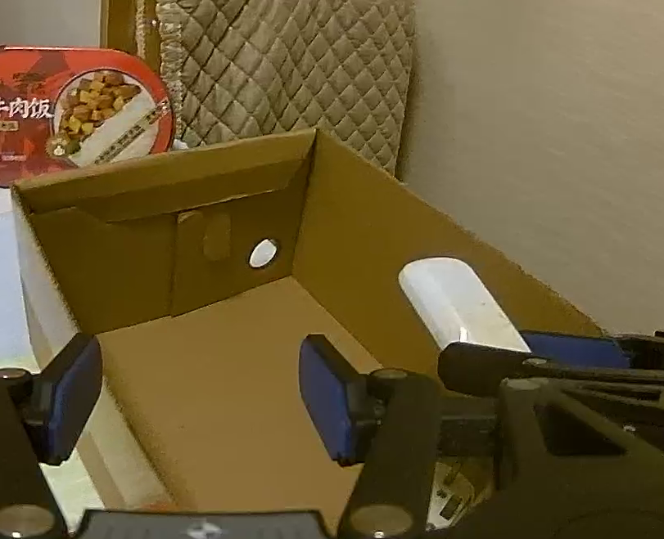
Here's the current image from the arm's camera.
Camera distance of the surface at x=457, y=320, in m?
0.239 metres or so.
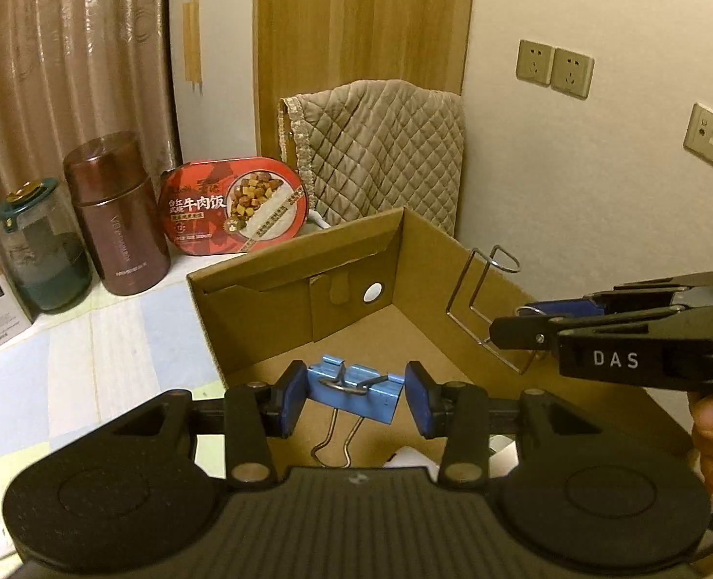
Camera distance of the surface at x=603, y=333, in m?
0.117 metres or so.
